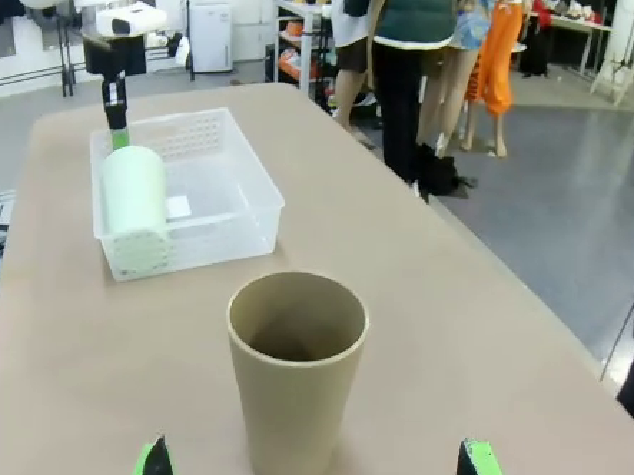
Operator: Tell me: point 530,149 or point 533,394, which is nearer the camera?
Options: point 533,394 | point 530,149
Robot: point 533,394
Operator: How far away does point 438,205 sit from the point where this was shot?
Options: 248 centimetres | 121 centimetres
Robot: 248 centimetres
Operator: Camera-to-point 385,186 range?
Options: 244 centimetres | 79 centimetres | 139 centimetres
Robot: 79 centimetres
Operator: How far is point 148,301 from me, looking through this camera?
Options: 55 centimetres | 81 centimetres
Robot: 55 centimetres
